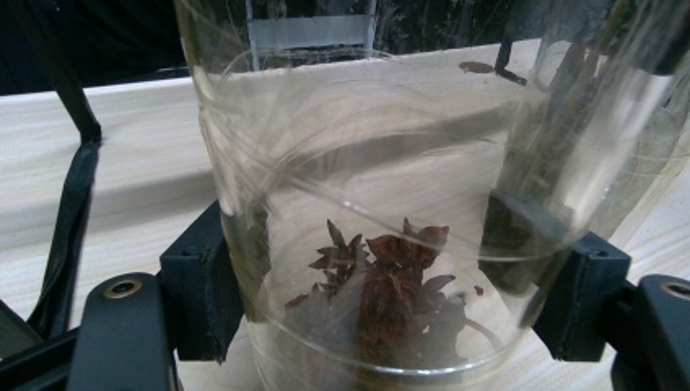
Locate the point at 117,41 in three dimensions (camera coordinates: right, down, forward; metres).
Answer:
(-1.179, -0.799, 1.816)

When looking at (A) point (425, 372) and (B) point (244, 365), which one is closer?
(A) point (425, 372)

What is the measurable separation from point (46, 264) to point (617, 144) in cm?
25.7

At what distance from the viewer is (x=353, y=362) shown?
0.230 ft

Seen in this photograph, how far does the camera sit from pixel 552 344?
0.255 ft

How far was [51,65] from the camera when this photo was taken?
24.1 centimetres

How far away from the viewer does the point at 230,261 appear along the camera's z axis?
0.258 ft

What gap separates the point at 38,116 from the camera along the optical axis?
0.304m

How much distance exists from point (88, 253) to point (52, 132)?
0.540ft

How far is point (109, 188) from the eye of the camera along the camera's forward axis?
0.743 ft

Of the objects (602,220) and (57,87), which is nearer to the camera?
(602,220)

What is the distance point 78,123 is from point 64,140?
0.067 ft

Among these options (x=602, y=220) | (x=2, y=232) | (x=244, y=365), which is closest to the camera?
(x=244, y=365)

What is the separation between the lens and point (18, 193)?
219 millimetres

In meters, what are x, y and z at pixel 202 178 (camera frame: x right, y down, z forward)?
(-0.097, -0.012, 0.239)

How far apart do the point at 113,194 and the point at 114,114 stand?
5.15 inches

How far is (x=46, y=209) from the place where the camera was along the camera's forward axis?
0.677ft

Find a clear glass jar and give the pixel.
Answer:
(383, 202)
